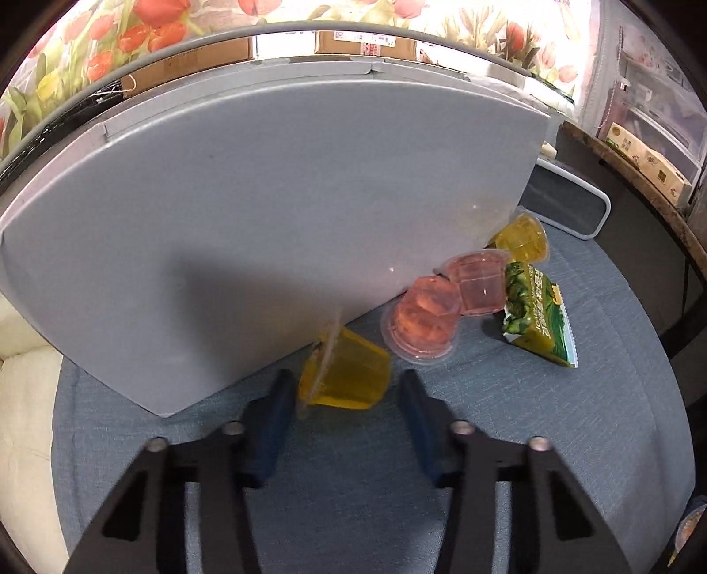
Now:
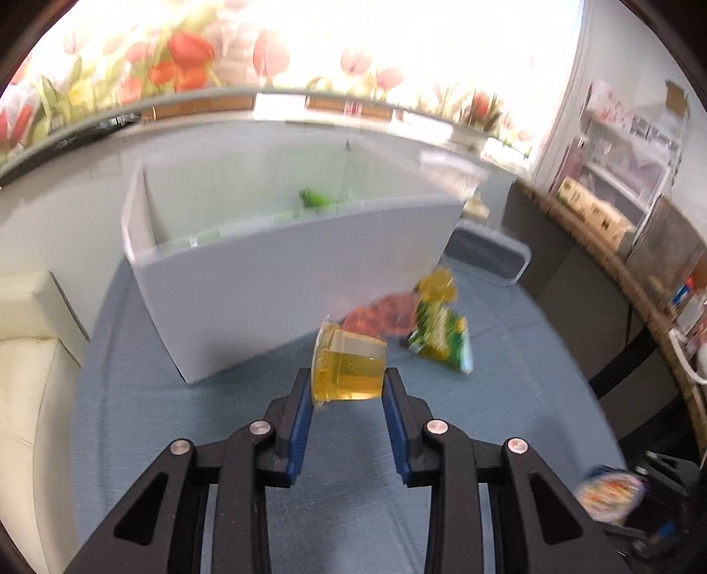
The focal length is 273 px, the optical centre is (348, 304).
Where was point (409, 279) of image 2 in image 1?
[483, 233]
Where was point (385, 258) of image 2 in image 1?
[462, 195]
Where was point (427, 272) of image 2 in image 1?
[504, 222]
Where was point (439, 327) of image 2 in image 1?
[538, 301]
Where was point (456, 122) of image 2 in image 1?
[492, 55]
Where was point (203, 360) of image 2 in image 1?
[172, 390]
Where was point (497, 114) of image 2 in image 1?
[534, 48]
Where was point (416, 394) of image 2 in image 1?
[512, 411]
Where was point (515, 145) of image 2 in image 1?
[557, 85]
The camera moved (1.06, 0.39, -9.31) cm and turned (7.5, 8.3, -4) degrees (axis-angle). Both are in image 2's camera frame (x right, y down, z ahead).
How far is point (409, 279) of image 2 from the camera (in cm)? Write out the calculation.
Match in image 1: (483, 233)
Lens distortion: too large to triangulate
Depth ≈ 28.4 cm
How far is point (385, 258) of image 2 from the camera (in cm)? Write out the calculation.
Match in image 1: (462, 195)
Lens distortion: too large to triangulate
Depth ≈ 22.8 cm
